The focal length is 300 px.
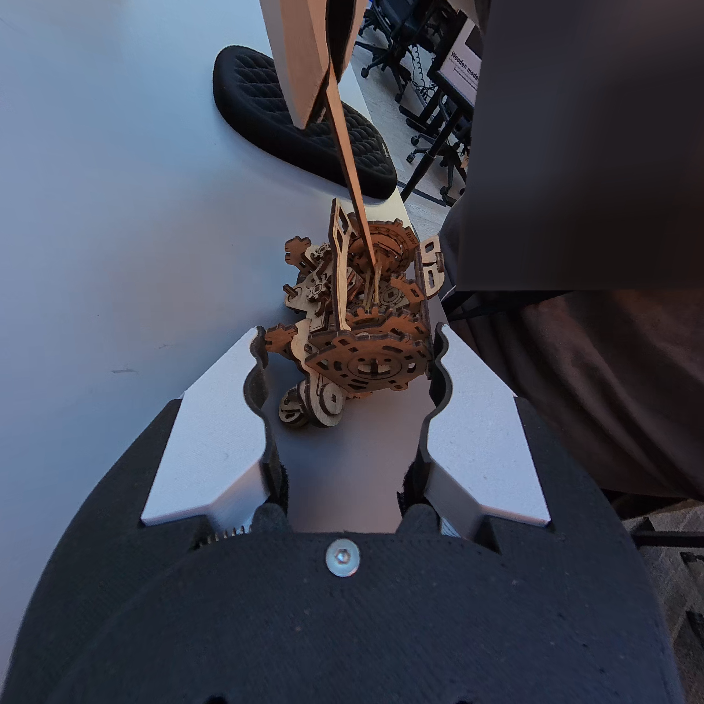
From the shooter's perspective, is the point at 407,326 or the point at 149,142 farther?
the point at 149,142

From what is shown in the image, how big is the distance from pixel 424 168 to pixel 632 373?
3.055 ft

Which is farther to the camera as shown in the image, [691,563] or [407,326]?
[691,563]

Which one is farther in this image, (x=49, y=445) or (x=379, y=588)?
(x=49, y=445)

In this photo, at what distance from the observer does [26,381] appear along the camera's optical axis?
0.353ft

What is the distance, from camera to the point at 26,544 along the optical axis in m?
0.09

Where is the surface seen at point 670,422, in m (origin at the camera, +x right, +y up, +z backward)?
(0.208, -0.046, -0.194)

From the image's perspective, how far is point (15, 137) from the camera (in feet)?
0.47

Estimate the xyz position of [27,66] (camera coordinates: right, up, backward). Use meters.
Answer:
(-0.180, 0.159, -0.164)

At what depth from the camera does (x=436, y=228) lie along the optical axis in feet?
6.97

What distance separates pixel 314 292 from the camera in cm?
14.7

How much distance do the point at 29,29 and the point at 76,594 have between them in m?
0.30

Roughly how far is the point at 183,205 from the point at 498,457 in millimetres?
207

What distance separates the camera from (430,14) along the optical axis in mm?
2568

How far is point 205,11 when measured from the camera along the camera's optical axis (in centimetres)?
29.3

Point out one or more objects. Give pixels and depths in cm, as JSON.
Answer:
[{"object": "grey table", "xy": [95, 190], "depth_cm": 15.3}, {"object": "laser-cut wooden model", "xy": [365, 343], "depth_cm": 11.5}, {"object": "black quilted cushion", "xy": [258, 99], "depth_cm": 23.5}, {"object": "stick", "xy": [350, 160], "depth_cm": 13.4}]

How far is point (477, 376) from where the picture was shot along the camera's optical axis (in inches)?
3.83

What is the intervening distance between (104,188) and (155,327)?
0.09 meters
